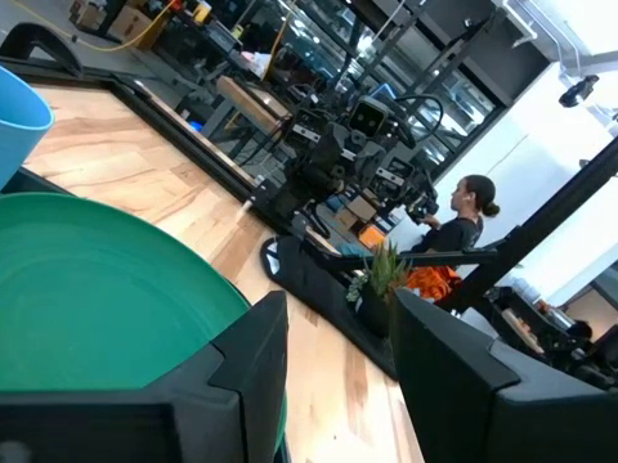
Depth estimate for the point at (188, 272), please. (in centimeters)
roughly 39.9 cm
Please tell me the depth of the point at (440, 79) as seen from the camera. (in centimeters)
roughly 433.0 cm
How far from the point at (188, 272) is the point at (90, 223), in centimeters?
roughly 9.7 cm
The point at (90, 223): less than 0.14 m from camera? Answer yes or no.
no
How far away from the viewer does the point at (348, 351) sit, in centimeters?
roughly 58.4 cm
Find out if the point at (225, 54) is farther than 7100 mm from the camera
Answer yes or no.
no
